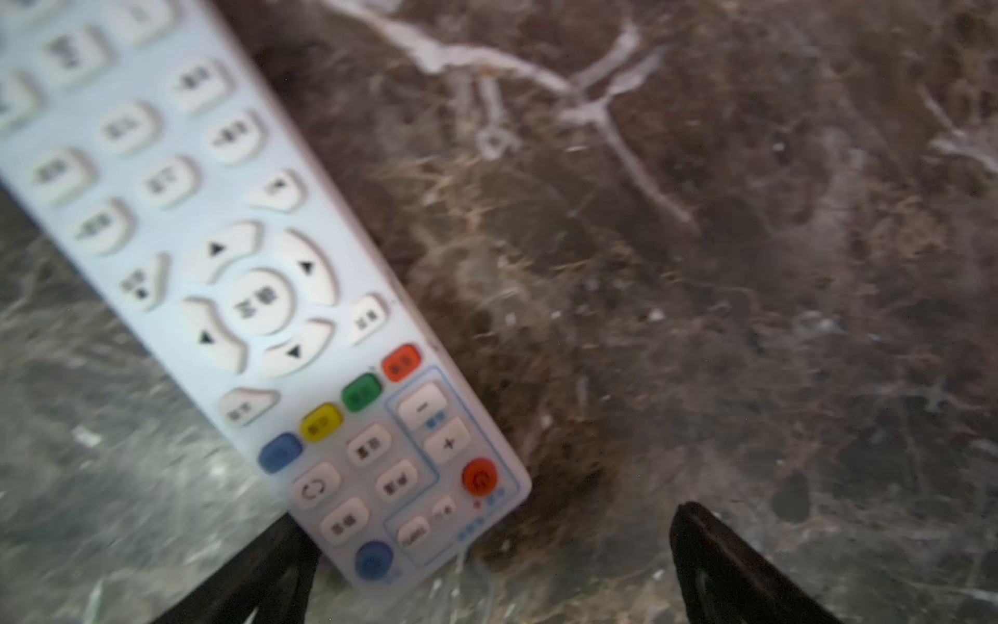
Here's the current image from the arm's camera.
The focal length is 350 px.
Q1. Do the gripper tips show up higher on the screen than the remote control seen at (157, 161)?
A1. no

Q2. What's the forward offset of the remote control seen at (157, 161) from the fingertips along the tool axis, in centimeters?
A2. approximately 1.6 centimeters

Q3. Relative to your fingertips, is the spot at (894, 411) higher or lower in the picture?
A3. higher

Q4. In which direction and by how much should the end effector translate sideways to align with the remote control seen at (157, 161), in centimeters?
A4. left 6.7 centimeters

